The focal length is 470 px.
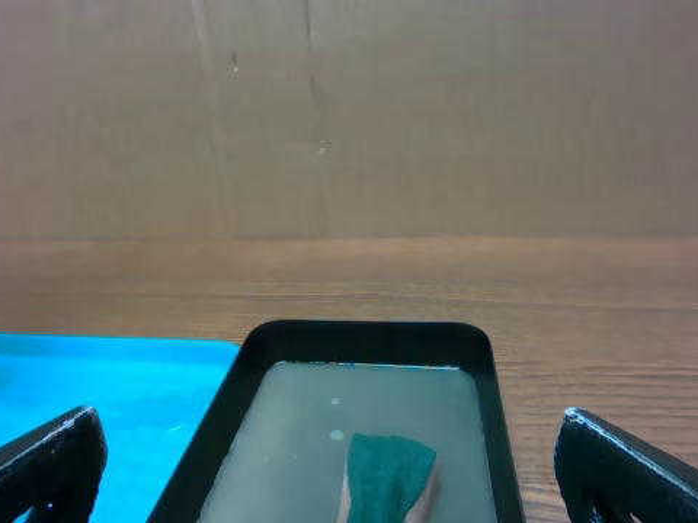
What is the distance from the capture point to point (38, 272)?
0.622 metres

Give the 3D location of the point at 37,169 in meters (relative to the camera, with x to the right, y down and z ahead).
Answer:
(-0.466, -0.138, 0.678)

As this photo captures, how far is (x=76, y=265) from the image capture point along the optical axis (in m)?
0.632

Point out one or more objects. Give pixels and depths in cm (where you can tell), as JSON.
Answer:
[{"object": "sponge", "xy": [386, 465]}, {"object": "cardboard wall", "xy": [332, 118], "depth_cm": 58.1}]

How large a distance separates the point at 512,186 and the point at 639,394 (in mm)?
300

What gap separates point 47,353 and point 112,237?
0.997 ft

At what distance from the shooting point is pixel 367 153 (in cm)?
59.2

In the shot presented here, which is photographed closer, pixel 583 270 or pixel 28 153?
pixel 583 270

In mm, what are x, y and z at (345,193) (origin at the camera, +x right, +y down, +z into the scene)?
(-6, -88, 619)

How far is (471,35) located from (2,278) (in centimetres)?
66.8

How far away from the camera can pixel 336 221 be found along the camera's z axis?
2.088 ft

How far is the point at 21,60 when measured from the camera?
24.12 inches

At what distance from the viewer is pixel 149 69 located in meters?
0.590

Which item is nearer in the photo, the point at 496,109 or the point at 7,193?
the point at 496,109

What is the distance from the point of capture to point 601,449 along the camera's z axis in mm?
82

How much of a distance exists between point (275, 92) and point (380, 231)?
222 millimetres

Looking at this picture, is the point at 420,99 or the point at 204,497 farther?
the point at 420,99

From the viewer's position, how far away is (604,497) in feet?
0.270
